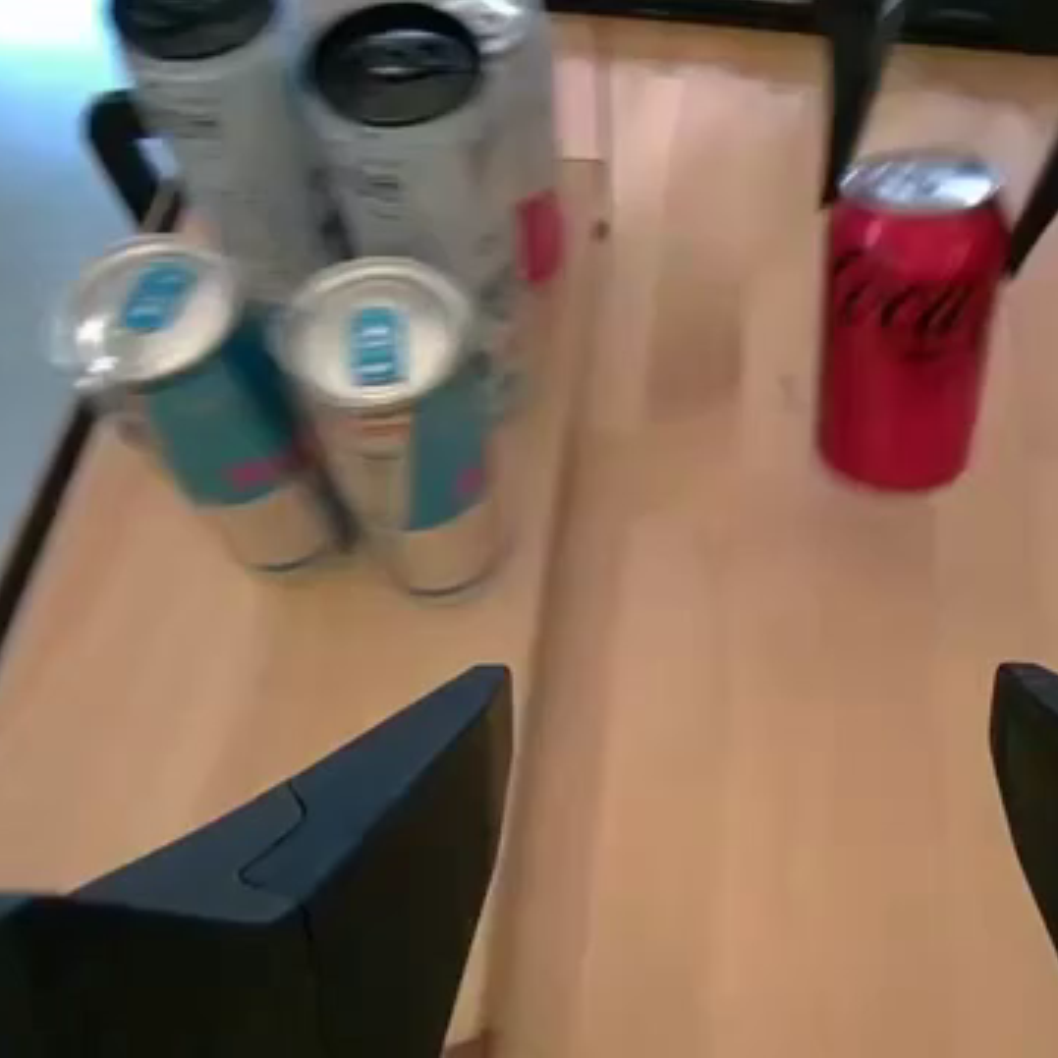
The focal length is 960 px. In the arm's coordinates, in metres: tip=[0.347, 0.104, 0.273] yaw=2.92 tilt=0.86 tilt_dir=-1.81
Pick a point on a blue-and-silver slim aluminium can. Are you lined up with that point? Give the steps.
Blue-and-silver slim aluminium can: at (163, 352)
Where the gripper would land if it went straight down: (670, 957)
Gap right in the image ≈ -0.143 m
Gap up in the image ≈ 0.135 m
Image right, in the arm's axes = (cos(yaw), sin(yaw)) = (cos(2.92), sin(2.92)) = (-0.976, 0.220)
Image up, in the arm's axes = (-sin(yaw), cos(yaw)) = (-0.220, -0.976)
Move = gap right · image right + gap up · image up = -0.143 · (-0.976, 0.220) + 0.135 · (-0.220, -0.976) = (0.110, -0.163) m
New position = tip + move = (0.347, 0.104) + (0.110, -0.163) = (0.457, -0.059) m
Distance to move = √(0.110² + (-0.163)²) = 0.197 m
Lined up (within 0.02 m)? 0.197 ≥ 0.02, so no
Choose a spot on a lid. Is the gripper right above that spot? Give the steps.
Lid: at (372, 331)
Where the gripper would land if it went straight down: (670, 957)
Gap right in the image ≈ -0.086 m
Gap up in the image ≈ 0.142 m
Image right, in the arm's axes = (cos(yaw), sin(yaw)) = (cos(2.92), sin(2.92)) = (-0.976, 0.220)
Image up, in the arm's axes = (-sin(yaw), cos(yaw)) = (-0.220, -0.976)
Move = gap right · image right + gap up · image up = -0.086 · (-0.976, 0.220) + 0.142 · (-0.220, -0.976) = (0.053, -0.158) m
New position = tip + move = (0.347, 0.104) + (0.053, -0.158) = (0.400, -0.054) m
Distance to move = √(0.053² + (-0.158)²) = 0.167 m
Lined up (within 0.02 m)? 0.167 ≥ 0.02, so no
